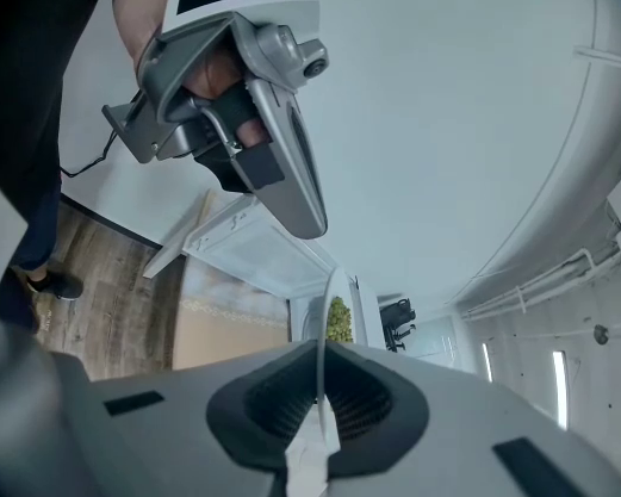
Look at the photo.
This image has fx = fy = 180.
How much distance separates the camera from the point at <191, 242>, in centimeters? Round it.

32

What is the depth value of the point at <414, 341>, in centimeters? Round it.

433

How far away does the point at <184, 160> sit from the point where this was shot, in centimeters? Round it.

47

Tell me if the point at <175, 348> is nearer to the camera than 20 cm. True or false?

false

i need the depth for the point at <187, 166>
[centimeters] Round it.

49

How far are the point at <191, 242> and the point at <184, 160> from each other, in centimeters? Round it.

34

